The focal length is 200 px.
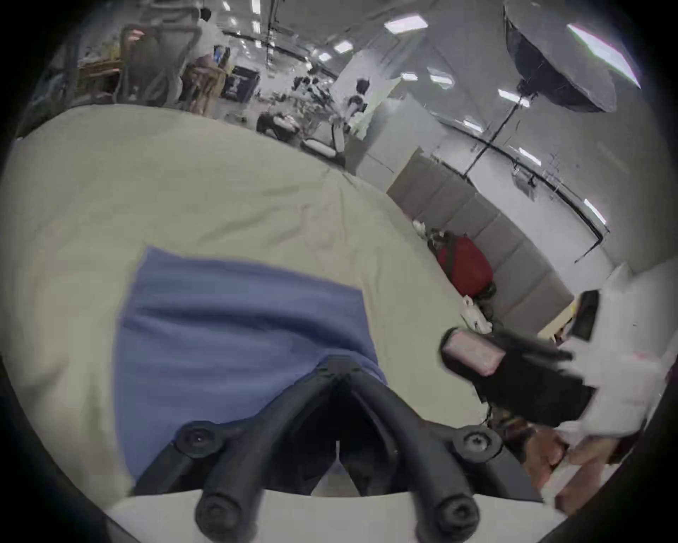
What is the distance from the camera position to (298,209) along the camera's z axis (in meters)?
0.390

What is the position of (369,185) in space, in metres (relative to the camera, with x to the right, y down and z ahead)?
(0.175, -0.507, 1.094)

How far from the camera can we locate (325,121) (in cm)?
292.4

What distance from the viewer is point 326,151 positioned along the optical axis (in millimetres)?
2547

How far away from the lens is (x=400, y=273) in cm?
46.1

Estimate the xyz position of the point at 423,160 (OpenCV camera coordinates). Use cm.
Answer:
(48.6, -64.4, 98.4)

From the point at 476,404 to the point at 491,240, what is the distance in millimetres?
677

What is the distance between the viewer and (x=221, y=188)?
0.293 meters

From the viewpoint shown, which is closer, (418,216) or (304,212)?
(304,212)

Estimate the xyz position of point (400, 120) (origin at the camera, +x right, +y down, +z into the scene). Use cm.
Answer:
(94.2, -232.8, 241.7)

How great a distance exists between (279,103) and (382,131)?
1843 millimetres

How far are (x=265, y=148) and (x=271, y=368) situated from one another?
708 mm

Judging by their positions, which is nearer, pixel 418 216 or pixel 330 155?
pixel 418 216

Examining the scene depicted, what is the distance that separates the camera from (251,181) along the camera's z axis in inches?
14.43

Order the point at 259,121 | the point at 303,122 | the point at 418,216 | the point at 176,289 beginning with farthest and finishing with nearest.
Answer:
1. the point at 303,122
2. the point at 259,121
3. the point at 418,216
4. the point at 176,289

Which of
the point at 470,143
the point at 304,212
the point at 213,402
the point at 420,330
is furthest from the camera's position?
the point at 470,143

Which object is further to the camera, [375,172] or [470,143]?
[470,143]

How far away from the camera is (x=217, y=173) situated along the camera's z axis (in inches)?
12.53

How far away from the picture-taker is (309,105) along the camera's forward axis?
2.649 m

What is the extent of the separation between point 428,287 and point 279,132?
3541mm

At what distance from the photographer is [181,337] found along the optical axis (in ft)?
0.373

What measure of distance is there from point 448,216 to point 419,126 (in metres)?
2.746

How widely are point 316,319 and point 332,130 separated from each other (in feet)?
10.381
